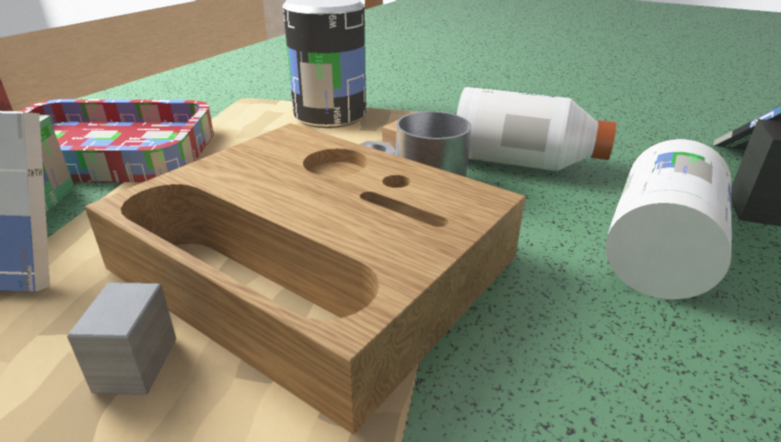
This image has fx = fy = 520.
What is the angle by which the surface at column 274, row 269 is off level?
90 deg
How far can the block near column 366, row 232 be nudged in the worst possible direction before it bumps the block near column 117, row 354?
1.0 cm
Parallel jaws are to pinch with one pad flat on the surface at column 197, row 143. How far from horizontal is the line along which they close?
0 deg
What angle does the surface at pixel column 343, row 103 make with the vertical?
0 deg
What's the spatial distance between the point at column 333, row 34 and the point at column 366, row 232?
25.5 cm
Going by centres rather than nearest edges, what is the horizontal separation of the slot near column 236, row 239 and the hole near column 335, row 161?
10.0 cm
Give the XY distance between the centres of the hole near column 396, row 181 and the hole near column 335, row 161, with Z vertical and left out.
4.8 cm
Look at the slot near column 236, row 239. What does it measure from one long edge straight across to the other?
4.4 cm
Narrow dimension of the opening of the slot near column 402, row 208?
1.1 cm
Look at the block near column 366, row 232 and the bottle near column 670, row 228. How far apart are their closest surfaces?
4.8 cm
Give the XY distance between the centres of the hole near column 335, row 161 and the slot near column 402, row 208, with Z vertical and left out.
7.3 cm
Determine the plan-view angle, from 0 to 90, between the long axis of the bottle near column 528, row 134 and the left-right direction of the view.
18 deg
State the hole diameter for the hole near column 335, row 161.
4.2 cm
